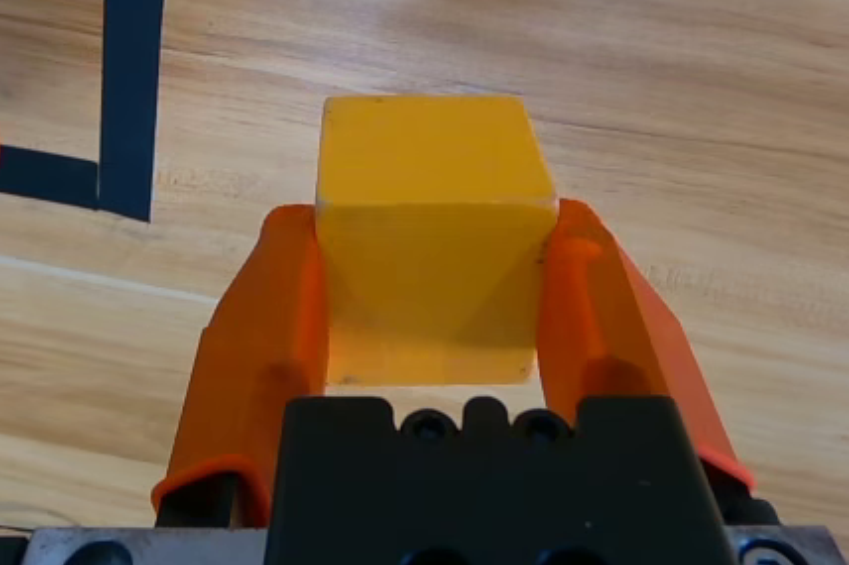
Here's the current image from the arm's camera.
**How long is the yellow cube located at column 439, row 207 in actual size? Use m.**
roughly 0.055 meters

